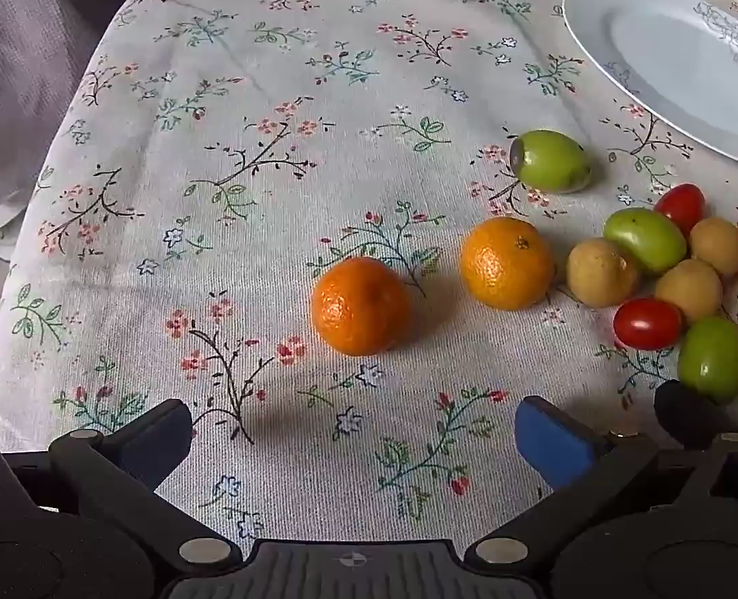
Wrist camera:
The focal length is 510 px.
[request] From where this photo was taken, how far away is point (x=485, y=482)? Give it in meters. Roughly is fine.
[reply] 0.15 meters
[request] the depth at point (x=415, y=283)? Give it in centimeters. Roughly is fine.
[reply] 19 centimeters
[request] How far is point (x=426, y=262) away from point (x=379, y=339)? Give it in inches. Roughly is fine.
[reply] 2 inches
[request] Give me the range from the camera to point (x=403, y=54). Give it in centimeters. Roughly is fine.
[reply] 26 centimeters
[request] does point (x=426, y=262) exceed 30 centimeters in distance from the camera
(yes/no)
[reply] No
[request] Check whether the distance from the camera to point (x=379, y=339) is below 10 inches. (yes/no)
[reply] Yes
